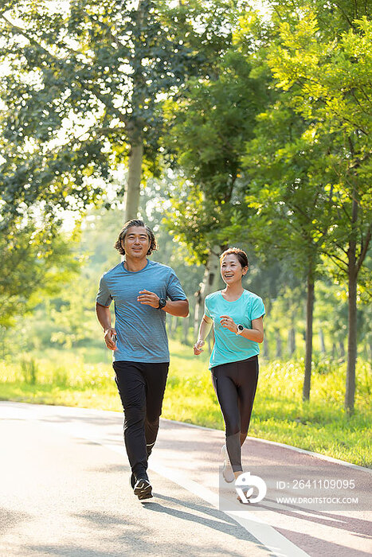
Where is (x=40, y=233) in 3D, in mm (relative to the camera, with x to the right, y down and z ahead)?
(-3349, -1034, 36781)

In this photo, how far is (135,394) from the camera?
1201 cm

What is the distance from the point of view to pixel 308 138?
20562 mm

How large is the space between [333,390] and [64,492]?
1633 centimetres

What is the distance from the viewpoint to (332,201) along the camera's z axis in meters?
23.3

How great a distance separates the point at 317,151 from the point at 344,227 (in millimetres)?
1392

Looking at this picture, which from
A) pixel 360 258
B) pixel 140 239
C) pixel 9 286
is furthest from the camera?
pixel 9 286

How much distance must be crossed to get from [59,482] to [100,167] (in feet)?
70.9

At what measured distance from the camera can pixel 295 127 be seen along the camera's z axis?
25375 mm

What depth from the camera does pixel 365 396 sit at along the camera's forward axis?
88.6 ft

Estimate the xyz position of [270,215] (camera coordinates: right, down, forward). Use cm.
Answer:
(121, -91, 2294)

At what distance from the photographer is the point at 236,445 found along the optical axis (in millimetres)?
12219

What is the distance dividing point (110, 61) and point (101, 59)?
0.22 meters

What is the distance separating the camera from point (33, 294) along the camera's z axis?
5556 centimetres

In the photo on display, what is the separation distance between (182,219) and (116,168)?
20.5 feet

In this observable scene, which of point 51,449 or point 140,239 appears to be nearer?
point 140,239

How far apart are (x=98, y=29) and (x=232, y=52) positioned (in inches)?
218

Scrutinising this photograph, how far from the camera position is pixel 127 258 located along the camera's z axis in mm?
12578

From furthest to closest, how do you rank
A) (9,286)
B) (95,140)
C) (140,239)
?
(9,286) > (95,140) > (140,239)

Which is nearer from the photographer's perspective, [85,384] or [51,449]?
[51,449]

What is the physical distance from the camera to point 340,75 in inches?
700

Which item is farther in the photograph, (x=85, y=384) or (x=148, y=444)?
(x=85, y=384)

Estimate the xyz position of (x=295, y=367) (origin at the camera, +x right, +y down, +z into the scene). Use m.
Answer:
(2.48, 2.01, 36.31)
